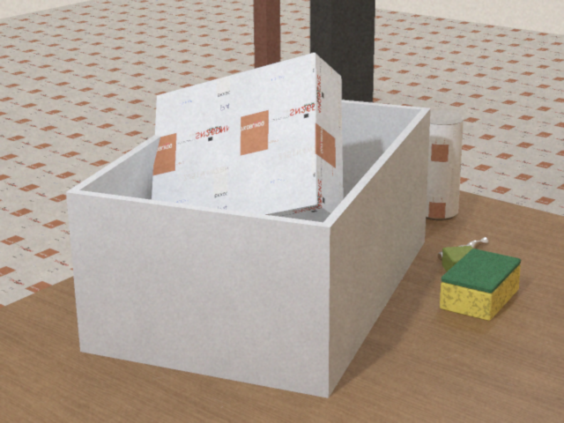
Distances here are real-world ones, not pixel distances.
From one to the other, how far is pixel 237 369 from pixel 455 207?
0.477 metres

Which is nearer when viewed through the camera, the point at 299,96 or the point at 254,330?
the point at 254,330

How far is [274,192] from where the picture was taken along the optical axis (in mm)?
1067

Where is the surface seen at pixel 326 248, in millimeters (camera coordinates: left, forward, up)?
(-39, 936, -32)

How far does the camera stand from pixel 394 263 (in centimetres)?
117.9

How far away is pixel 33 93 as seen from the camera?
15.761 ft

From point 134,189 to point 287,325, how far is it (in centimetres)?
25.0

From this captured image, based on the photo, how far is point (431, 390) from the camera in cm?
100.1

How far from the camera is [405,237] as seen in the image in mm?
1217

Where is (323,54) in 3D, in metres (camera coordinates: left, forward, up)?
(-0.167, 4.313, 0.629)

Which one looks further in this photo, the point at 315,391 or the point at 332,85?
the point at 332,85

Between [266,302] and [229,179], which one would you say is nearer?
[266,302]

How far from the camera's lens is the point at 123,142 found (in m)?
4.152

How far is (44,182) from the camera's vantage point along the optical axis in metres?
3.742

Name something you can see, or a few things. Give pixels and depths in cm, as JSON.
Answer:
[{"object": "can", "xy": [444, 165], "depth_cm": 135.1}, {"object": "box", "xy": [255, 142], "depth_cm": 109.9}]

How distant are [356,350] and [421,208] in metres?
0.271

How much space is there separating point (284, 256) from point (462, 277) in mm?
265

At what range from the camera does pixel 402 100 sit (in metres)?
4.647
